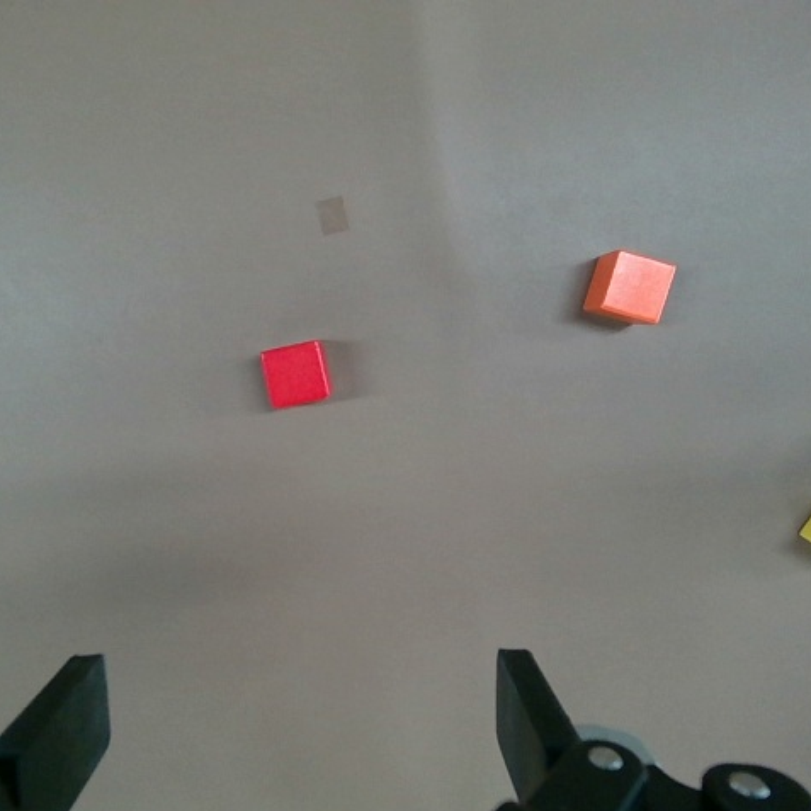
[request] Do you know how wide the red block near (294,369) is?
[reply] Around 5.1 centimeters across.
